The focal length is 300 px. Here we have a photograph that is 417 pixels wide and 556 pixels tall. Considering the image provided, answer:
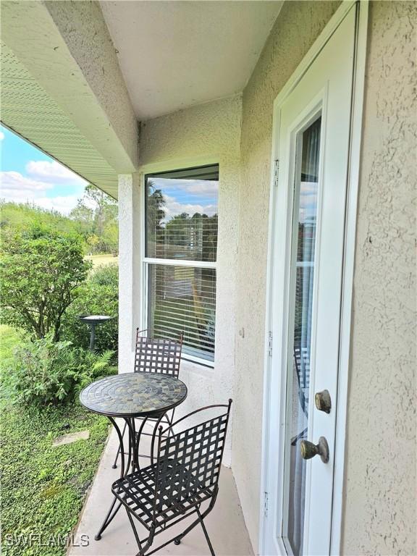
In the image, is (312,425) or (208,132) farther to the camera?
(208,132)

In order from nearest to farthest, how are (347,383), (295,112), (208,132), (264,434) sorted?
(347,383) → (295,112) → (264,434) → (208,132)

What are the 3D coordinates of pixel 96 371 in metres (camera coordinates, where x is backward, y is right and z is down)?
(-4.50, -1.67, 1.39)

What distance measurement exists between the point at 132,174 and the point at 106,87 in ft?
4.74

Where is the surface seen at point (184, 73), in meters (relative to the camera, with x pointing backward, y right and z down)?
(-2.09, -0.17, -1.42)

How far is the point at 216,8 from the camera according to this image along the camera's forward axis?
146 cm

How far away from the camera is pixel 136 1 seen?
55.6 inches

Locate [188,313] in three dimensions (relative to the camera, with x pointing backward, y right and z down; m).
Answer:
(-2.97, -0.20, 0.35)

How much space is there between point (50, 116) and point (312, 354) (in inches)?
103

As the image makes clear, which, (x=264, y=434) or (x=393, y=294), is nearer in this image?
(x=393, y=294)

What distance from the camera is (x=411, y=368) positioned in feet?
2.04

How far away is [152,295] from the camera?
3273 millimetres

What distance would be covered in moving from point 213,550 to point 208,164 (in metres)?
2.76

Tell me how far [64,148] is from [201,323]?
234cm

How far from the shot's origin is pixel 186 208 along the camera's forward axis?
291 centimetres

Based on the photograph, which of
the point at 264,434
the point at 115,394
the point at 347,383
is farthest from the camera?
the point at 115,394

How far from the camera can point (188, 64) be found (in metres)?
1.97

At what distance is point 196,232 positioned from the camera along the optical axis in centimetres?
284

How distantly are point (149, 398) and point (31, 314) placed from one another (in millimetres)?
4115

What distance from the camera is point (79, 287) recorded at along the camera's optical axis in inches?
225

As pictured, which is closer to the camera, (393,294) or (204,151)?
(393,294)

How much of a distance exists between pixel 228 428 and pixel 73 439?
1.70m

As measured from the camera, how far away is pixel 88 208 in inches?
451
